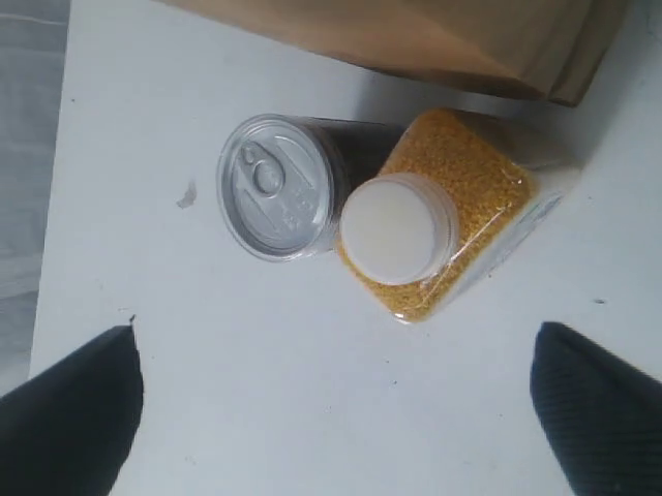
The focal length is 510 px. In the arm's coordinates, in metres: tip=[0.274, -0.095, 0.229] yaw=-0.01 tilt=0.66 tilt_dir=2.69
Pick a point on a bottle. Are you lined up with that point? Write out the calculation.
Bottle: pixel (434, 217)
Where the gripper would land if lowered straight down: (548, 251)
Gap right in the picture ≈ -0.003 m
Gap up in the picture ≈ 0.030 m
Picture right, in the arm's axes = (cos(yaw), sin(yaw)) = (cos(-0.01), sin(-0.01)) = (1.000, -0.010)
Picture up, in the arm's axes = (-sin(yaw), cos(yaw)) = (0.010, 1.000)
Move = gap right · picture right + gap up · picture up = -0.003 · (1.000, -0.010) + 0.030 · (0.010, 1.000) = (-0.003, 0.030) m
New position = tip + move = (0.274, -0.095) + (-0.003, 0.030) = (0.271, -0.065) m
Length of the move = √((-0.003)² + 0.030²) = 0.030 m
Lined up (within 0.02 m)? 0.030 ≥ 0.02, so no
